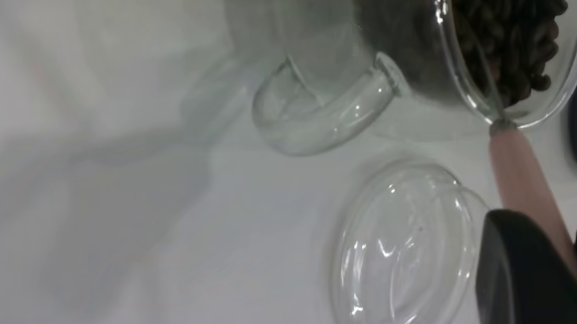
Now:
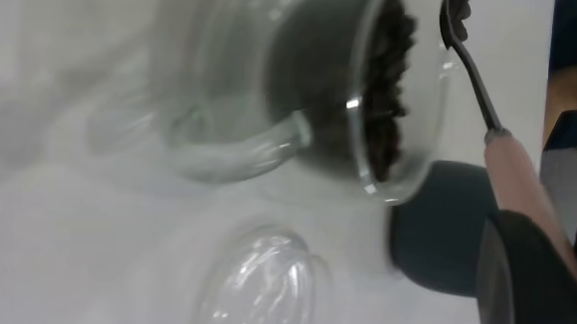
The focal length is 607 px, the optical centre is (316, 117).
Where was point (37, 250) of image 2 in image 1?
[144, 236]
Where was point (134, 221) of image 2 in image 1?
[243, 186]
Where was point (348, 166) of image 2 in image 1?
[452, 103]
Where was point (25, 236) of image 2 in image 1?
[127, 225]
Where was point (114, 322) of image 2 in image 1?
[245, 286]
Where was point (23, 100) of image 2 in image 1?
[88, 96]
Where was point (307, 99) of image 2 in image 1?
[392, 31]
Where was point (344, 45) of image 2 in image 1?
out of view
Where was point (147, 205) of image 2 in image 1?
[254, 168]
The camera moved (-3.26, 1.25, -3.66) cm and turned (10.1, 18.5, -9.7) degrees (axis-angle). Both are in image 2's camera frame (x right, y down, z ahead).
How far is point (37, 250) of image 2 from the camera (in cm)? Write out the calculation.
Match in image 1: (144, 236)
Lens distortion: small
Without the rotation = (144, 236) rotated by (-10.1, -18.5, 9.7) degrees = (-149, 327)
Shift in x = -149 - 37 = -186 px
Pixels from centre = -149 - 316 = -465 px
Depth = (focal length * move right - pixels from centre * move ahead) / shift = (607 * (-3.26) - (-465) * (-3.66)) / (-186) = (-1978.82 - 1701.9) / (-186) = -3680.72 / (-186) = 19.8 cm
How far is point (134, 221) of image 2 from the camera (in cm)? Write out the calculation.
Match in image 1: (243, 186)
Lens distortion: small
Without the rotation = (243, 186) rotated by (-10.1, -18.5, 9.7) degrees = (-1, 278)
Shift in x = -1 - 134 = -135 px
Pixels from centre = -1 - 316 = -317 px
Depth = (focal length * move right - pixels from centre * move ahead) / shift = (607 * (-3.26) - (-317) * (-3.66)) / (-135) = (-1978.82 - 1160.22) / (-135) = -3139.04 / (-135) = 23.3 cm
